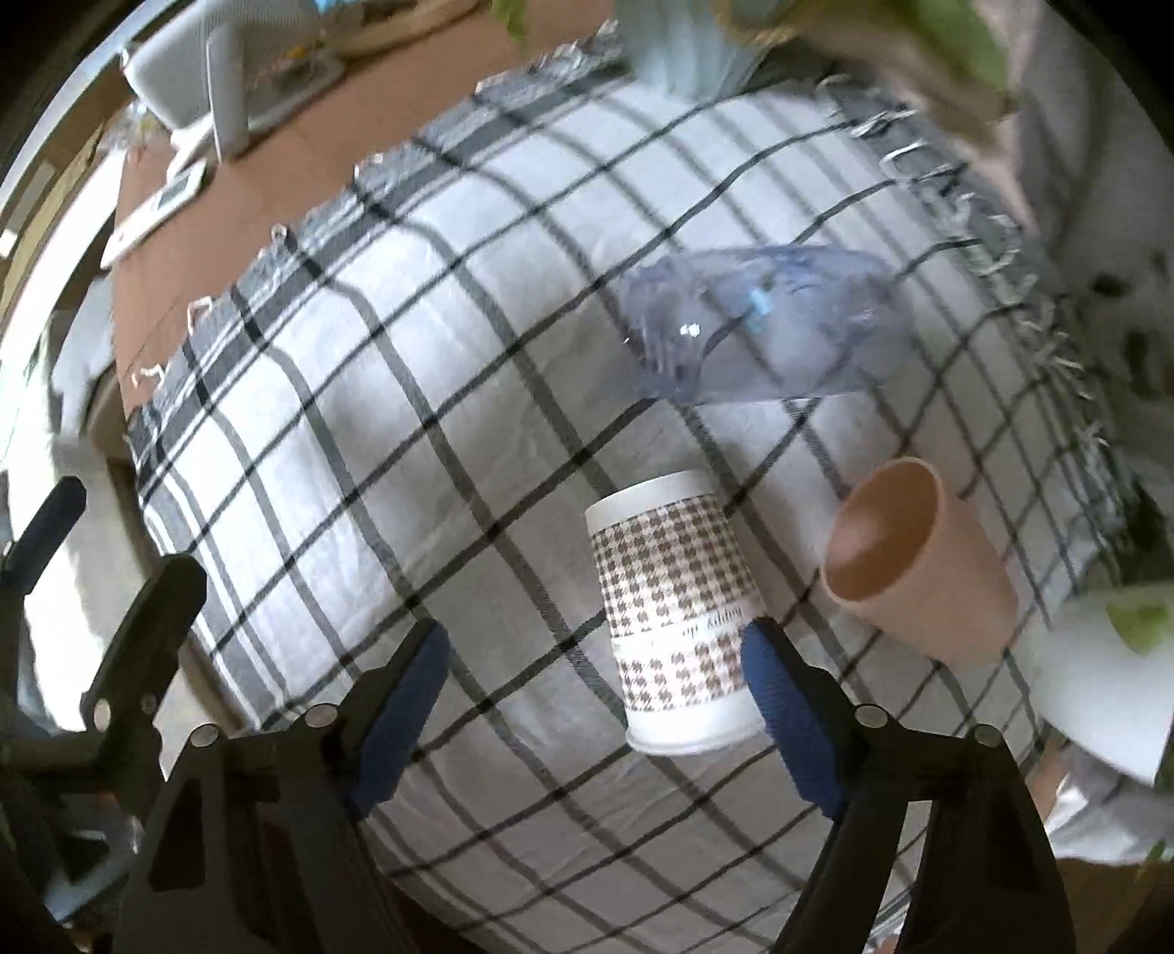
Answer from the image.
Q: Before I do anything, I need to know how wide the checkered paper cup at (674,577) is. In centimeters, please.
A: about 5.6 cm
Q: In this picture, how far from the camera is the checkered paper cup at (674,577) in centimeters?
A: about 14.9 cm
